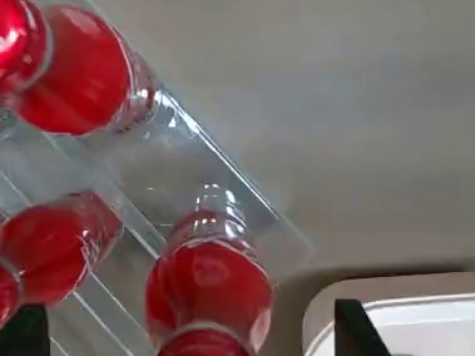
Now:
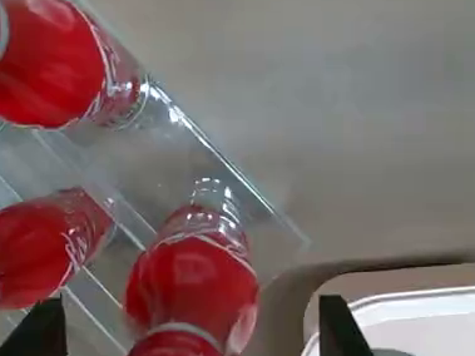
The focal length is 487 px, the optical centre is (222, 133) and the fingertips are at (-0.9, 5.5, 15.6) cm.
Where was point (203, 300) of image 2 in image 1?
[224, 301]
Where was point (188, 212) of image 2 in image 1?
[202, 217]
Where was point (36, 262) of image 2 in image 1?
[56, 263]
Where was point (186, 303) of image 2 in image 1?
[207, 304]
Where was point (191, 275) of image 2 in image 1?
[210, 277]
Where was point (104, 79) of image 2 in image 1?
[129, 90]
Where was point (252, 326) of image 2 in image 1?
[267, 327]
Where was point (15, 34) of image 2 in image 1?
[57, 49]
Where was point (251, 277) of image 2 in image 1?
[265, 280]
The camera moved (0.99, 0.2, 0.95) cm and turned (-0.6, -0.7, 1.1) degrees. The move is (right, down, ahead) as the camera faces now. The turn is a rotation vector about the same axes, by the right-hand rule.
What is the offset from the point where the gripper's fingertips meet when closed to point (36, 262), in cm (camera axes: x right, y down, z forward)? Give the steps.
Same point in image 1: (56, 263)
Lens distortion: small
With the camera's turn undone = (56, 263) rotated by (0.6, 0.7, -1.1) degrees = (66, 260)
Parallax in x = 66 − 36 = 30 px
Pixels from centre = 66 − 222 = -156 px
Depth = (focal length × move right − pixels from centre × move ahead) ÷ parallax = (487 × 0.99 − (-156) × 0.95) ÷ 30 = (482.13 − (-148.2)) ÷ 30 = 630.33 ÷ 30 = 21.0 cm
Right of the camera = (x − centre x) × depth ÷ focal length = (36 − 222) × 21.0 ÷ 487 = -8.0 cm
Down from the camera = (y − centre y) × depth ÷ focal length = (262 − 133) × 21.0 ÷ 487 = 5.6 cm
From the fingertips = (right, down, depth) − fingertips = (-8.0, 5.6, 21.0) − (-0.9, 5.5, 15.6) = (-7.1, 0.1, 5.4) cm
Between the fingers? no
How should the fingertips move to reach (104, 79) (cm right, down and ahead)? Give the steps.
Same point in image 1: (129, 90)
Lens distortion: small
With the camera's turn undone = (129, 90) rotated by (0.6, 0.7, -1.1) degrees = (134, 87)
Parallax in x = 134 − 104 = 30 px
Pixels from centre = 134 − 222 = -88 px
Depth = (focal length × move right − pixels from centre × move ahead) ÷ parallax = (487 × 0.99 − (-88) × 0.95) ÷ 30 = (482.13 − (-83.6)) ÷ 30 = 565.73 ÷ 30 = 18.9 cm
Right of the camera = (x − centre x) × depth ÷ focal length = (104 − 222) × 18.9 ÷ 487 = -4.6 cm
Down from the camera = (y − centre y) × depth ÷ focal length = (79 − 133) × 18.9 ÷ 487 = -2.1 cm
From the fingertips = (right, down, depth) − fingertips = (-4.6, -2.1, 18.9) − (-0.9, 5.5, 15.6) = (-3.7, -7.6, 3.3) cm
Between the fingers? no
